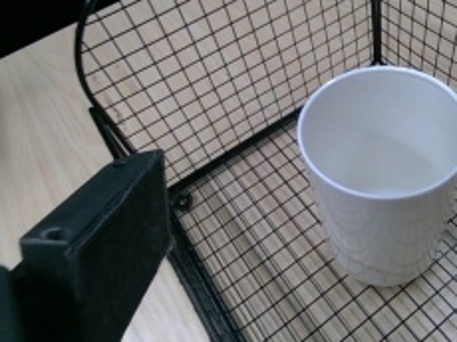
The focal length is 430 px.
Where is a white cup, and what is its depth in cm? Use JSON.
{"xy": [386, 122], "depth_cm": 23.1}
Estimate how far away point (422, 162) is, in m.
0.24
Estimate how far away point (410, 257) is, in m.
0.21
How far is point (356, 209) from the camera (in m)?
0.17
